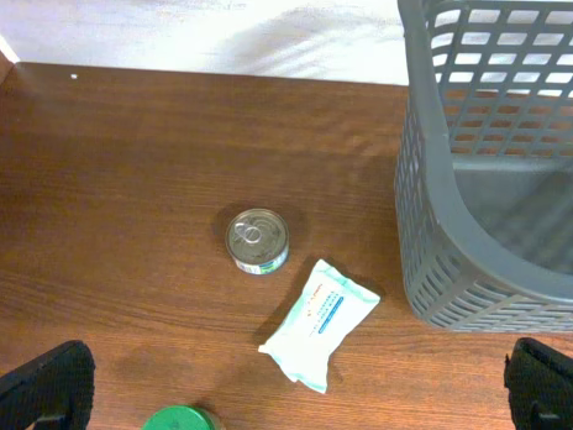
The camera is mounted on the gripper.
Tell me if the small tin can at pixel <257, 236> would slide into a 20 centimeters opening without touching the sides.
yes
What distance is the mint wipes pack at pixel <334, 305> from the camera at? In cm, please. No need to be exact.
45
